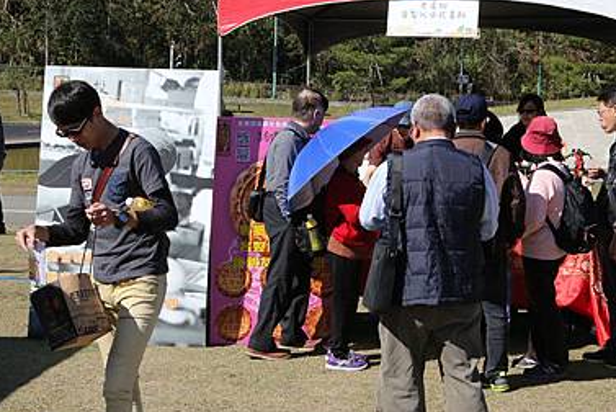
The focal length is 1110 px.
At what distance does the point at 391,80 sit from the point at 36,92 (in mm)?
15353

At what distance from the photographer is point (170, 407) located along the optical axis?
6.25 metres

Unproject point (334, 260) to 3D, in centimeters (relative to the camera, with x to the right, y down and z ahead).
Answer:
(17, 35, 707)

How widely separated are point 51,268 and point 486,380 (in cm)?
296

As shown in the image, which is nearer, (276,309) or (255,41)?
(276,309)

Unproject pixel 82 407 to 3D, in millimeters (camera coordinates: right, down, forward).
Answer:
(-1253, 1121, 6225)

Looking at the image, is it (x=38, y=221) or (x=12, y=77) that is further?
(x=12, y=77)

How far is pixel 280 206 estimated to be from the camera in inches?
281

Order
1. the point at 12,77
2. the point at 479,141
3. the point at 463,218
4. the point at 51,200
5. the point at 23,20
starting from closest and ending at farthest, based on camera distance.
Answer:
the point at 463,218, the point at 479,141, the point at 51,200, the point at 12,77, the point at 23,20

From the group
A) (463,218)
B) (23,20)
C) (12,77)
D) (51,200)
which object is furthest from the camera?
(23,20)

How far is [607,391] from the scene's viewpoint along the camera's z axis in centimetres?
672

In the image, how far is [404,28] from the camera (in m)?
8.09

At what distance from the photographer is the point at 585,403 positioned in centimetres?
647

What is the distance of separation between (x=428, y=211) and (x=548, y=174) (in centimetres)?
232

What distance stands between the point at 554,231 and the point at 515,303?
1.31 m

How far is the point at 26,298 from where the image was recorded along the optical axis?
9.23 meters

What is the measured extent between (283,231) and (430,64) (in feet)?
125

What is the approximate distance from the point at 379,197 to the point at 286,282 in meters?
2.56

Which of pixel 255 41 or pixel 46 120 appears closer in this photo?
pixel 46 120

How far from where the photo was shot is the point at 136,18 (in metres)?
52.4

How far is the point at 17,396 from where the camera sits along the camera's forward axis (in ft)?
21.1

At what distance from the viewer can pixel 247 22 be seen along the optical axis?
26.5ft

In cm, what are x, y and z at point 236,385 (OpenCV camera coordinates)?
(-43, 108, 676)
